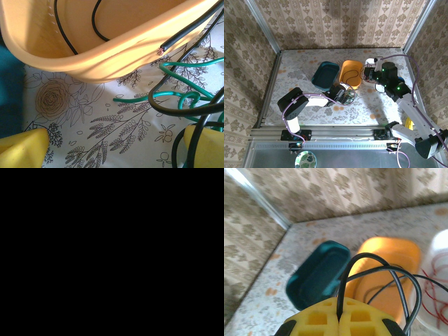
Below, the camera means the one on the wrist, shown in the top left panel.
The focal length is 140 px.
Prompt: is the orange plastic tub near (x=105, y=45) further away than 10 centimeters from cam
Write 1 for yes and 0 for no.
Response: 0

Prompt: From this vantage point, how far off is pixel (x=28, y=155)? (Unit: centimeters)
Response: Estimated at 7.5 centimeters.

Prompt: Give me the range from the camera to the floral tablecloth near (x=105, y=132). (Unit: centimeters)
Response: The camera is 11.5 centimeters from the floral tablecloth near (x=105, y=132).

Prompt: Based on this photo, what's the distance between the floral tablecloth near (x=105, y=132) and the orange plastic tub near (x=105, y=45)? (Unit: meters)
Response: Best guess: 0.079 meters.

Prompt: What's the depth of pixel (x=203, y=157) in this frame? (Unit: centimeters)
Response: 7.4 centimeters, roughly.

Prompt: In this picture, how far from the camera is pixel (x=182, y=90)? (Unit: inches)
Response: 4.4 inches from the camera.

